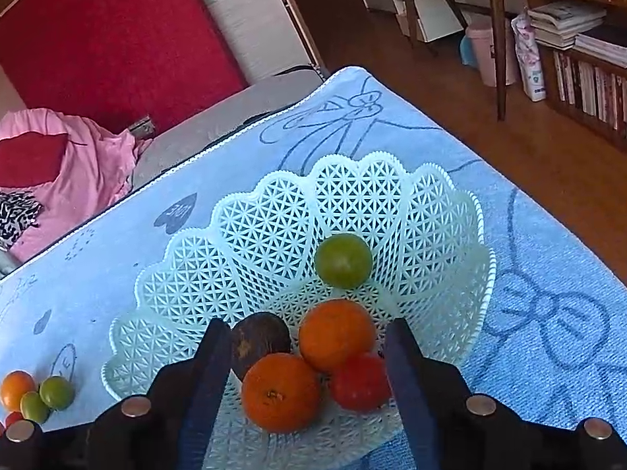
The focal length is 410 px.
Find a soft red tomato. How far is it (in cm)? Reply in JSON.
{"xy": [358, 386], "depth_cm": 16.7}
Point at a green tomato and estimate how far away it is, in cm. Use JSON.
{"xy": [343, 255], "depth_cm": 23.7}
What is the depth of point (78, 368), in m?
0.32
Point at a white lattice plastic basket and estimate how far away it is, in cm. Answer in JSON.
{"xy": [237, 267], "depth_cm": 28.7}
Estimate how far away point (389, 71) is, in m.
2.67
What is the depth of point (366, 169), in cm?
26.0
